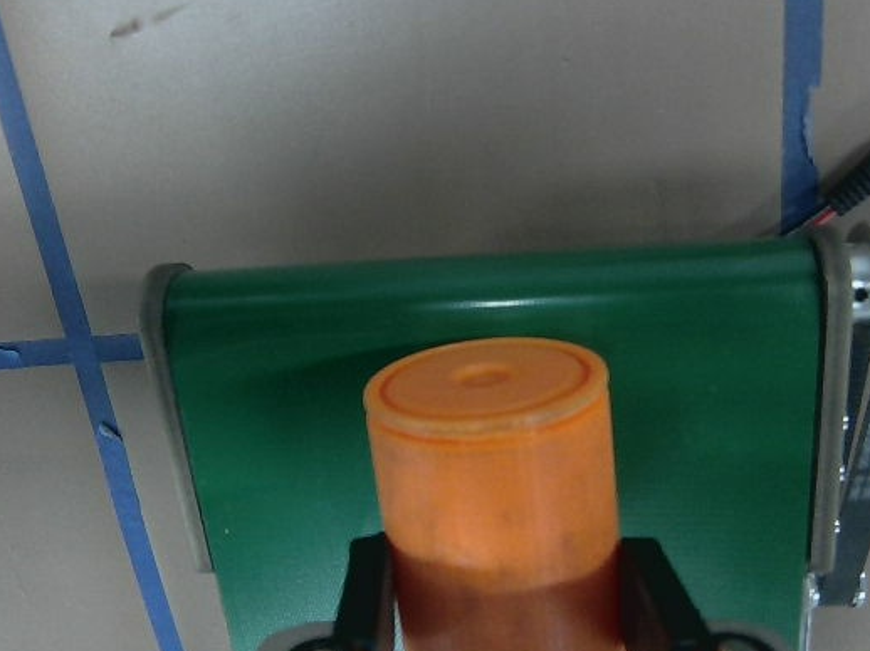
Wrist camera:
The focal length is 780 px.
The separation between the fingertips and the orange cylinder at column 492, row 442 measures 0.046 meters.
